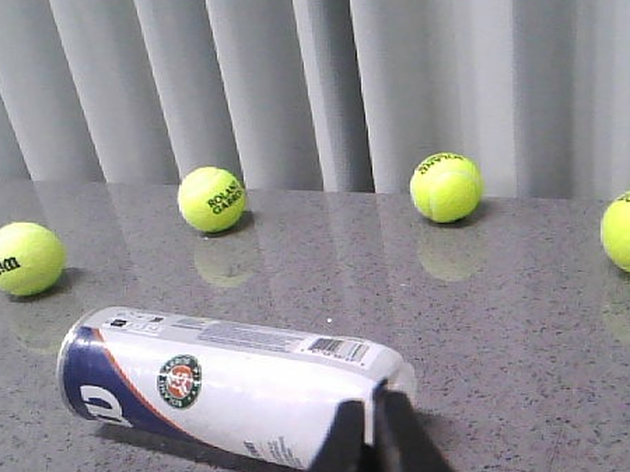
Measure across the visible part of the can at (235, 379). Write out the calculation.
Actual span ≈ 7.0 cm
Opposite edges: (226, 450), (243, 323)
Apparent span = √((243 - 226)² + (450 - 323)²) = 128 px
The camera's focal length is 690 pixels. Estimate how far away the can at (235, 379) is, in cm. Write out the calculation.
Distance = focal length × actual span / apparent span = 690 × 7.0 / 128 = 37.7 cm
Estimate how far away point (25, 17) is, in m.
0.910
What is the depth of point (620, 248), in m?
0.511
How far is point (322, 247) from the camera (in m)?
0.662
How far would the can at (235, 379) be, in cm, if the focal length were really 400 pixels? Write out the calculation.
Distance = focal length × actual span / apparent span = 400 × 7.0 / 128 = 21.9 cm
